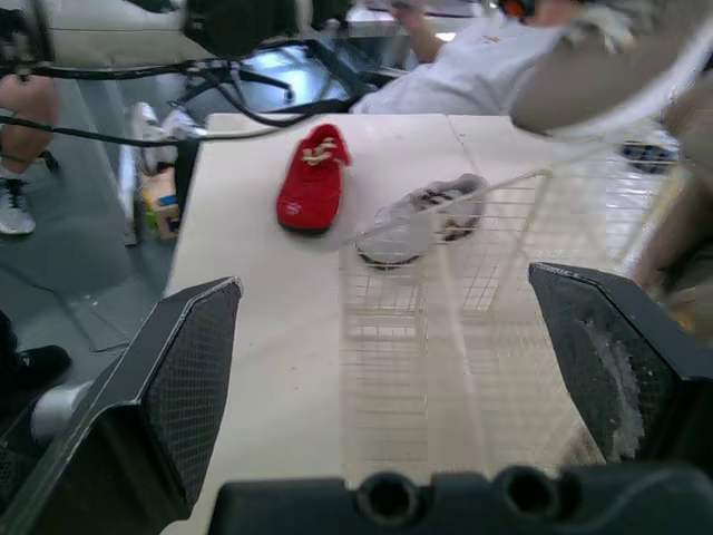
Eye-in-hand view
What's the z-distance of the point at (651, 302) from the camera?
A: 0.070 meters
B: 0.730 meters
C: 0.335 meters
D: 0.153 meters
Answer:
A
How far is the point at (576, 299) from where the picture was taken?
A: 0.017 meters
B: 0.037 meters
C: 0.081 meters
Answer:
C
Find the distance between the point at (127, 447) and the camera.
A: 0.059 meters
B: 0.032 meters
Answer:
A
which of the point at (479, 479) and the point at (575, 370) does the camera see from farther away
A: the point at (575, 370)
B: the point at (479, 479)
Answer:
A
